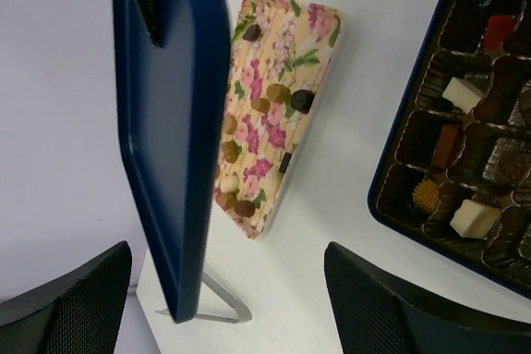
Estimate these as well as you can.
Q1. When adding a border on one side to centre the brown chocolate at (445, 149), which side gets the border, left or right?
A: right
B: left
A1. A: right

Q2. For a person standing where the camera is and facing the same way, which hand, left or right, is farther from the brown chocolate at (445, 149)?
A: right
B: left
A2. B: left

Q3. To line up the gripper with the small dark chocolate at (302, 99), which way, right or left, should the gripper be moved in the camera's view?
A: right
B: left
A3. A: right

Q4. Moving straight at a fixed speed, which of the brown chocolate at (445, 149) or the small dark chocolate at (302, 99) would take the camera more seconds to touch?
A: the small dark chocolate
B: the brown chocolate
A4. A: the small dark chocolate

